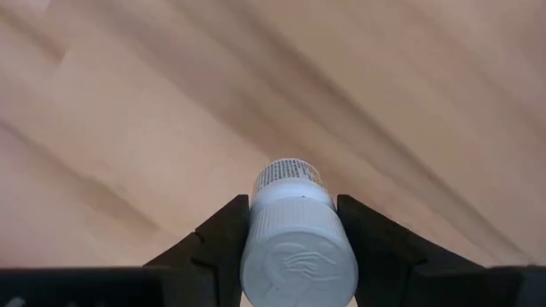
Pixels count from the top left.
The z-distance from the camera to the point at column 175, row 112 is 232 mm.
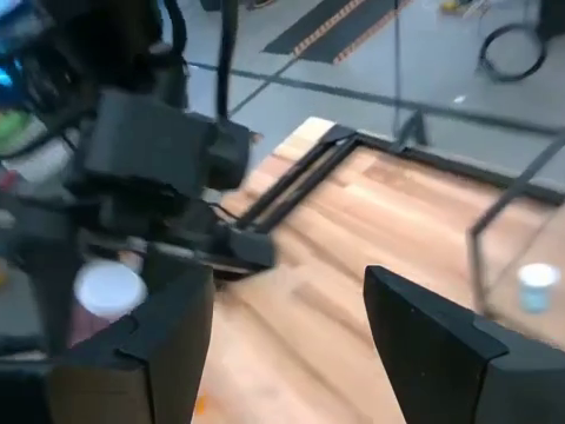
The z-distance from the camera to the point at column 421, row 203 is 642 mm.
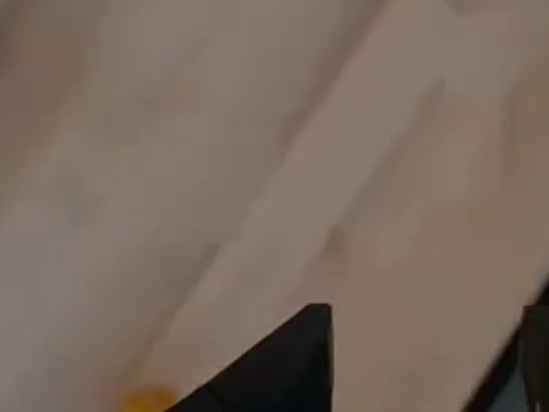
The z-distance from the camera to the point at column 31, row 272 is 317 mm.
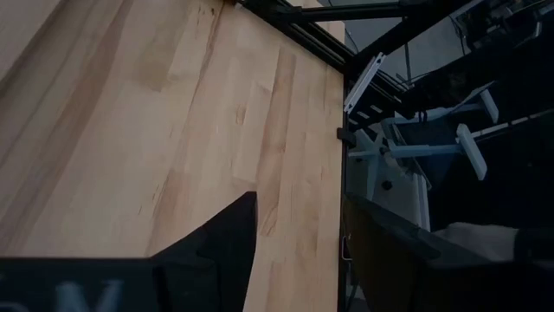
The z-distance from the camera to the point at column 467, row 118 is 1785 mm.
